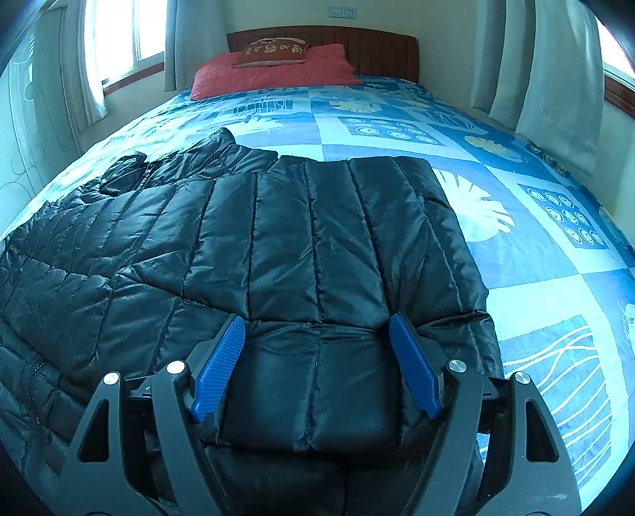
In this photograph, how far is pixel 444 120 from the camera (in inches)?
19.91

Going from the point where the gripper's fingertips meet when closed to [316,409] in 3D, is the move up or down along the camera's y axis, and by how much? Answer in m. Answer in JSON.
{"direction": "down", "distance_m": 0.028}

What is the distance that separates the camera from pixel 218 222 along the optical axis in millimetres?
164

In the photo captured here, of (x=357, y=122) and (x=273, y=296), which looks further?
(x=357, y=122)

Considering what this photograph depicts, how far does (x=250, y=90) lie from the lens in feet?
2.817

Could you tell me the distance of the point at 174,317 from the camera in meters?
0.117

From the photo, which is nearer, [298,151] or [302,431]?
[302,431]

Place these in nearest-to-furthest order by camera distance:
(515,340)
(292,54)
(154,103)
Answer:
1. (515,340)
2. (292,54)
3. (154,103)

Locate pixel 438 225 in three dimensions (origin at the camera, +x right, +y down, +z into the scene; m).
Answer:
(0.078, -0.020, 0.143)

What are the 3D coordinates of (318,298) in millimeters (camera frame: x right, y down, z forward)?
(0, 22, 123)

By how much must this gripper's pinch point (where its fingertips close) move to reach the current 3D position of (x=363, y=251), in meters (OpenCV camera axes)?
(0.025, -0.039, 0.011)

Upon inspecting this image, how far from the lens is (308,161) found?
21.6 cm

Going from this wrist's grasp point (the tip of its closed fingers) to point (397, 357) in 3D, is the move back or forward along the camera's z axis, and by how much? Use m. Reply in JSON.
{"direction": "back", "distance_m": 0.035}

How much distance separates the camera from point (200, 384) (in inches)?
2.46

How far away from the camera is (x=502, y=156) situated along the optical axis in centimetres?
34.4

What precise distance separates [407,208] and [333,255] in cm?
6.2

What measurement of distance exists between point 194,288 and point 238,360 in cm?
5.3

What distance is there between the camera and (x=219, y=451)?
0.248ft

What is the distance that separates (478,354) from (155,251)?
0.208 metres

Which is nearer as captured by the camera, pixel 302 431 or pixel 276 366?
pixel 302 431

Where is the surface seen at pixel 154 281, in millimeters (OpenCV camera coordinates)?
(-107, 17, 132)

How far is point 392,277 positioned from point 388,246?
0.068ft

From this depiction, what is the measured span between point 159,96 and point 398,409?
202.6 centimetres

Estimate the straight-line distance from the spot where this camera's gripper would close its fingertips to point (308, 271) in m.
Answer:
0.029

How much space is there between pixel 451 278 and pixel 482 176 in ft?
0.802

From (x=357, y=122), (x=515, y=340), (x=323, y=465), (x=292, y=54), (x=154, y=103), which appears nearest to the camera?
(x=323, y=465)

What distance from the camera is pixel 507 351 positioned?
10.6 cm
